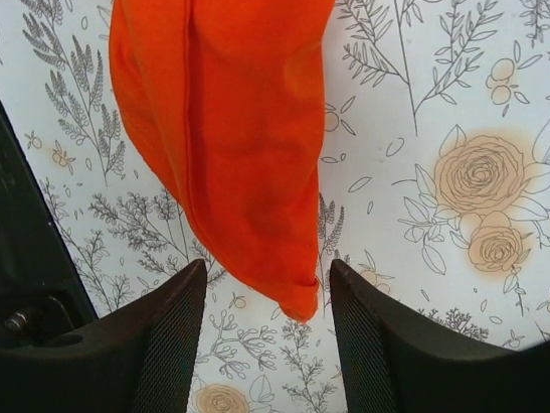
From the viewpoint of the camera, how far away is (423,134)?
0.611 feet

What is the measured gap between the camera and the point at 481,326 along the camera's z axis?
221mm

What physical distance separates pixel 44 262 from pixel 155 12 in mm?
178

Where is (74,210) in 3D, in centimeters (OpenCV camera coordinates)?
(-11.6, 0.2, 22.7)

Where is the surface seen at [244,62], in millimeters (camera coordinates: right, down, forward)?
(-11, -54, 150)

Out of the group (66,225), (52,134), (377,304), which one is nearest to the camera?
(377,304)

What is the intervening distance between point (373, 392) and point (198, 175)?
11.9cm

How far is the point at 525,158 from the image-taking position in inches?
7.25

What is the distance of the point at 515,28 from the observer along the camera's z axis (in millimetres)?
166

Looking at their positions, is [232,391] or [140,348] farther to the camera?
[232,391]

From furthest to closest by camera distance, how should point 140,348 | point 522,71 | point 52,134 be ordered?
point 52,134
point 522,71
point 140,348

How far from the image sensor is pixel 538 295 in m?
0.209

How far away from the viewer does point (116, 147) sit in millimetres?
210

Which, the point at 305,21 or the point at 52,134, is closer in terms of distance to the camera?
the point at 305,21

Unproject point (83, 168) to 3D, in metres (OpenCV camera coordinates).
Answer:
(-0.106, -0.021, 0.217)

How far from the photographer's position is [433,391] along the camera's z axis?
0.052m

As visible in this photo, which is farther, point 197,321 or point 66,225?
point 66,225

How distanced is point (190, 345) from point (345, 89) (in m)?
0.130

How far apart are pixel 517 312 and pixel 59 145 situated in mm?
266

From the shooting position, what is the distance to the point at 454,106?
180 millimetres

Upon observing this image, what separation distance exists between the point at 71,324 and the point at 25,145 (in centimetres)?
12.0

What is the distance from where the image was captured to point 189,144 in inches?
6.47

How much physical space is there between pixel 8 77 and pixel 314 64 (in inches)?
6.28
